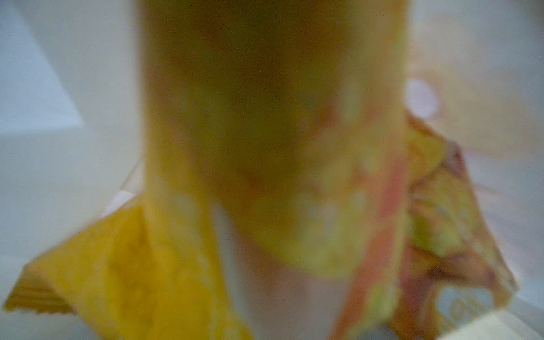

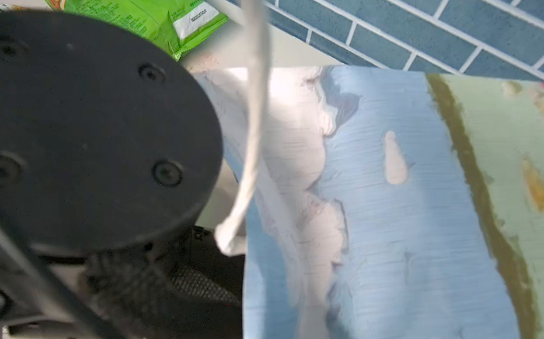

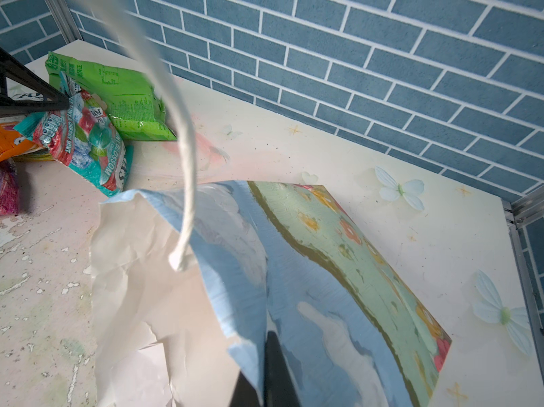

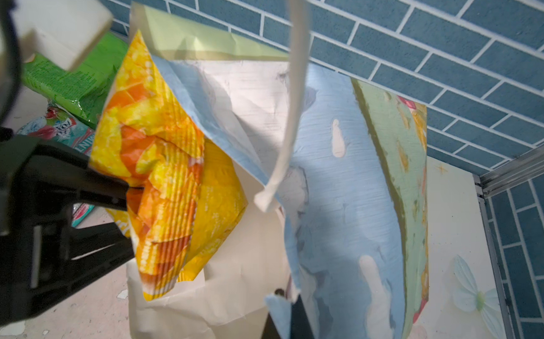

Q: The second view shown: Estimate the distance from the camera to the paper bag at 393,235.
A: around 3.9 inches
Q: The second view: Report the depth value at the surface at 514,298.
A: around 3.6 inches
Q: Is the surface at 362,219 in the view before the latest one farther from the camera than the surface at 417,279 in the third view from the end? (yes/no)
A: yes
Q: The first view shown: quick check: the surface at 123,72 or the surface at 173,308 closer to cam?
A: the surface at 173,308
